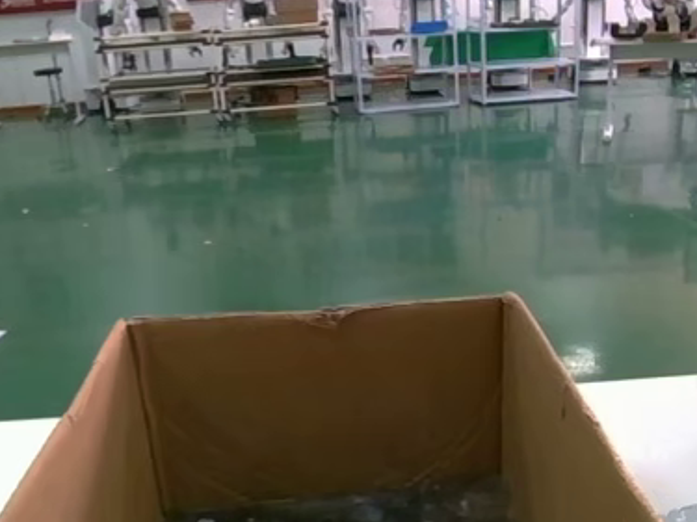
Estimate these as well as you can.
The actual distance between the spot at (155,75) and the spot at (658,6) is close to 3.94 metres.
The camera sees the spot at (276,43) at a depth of 6.15 metres.
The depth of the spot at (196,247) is 3.51 metres.
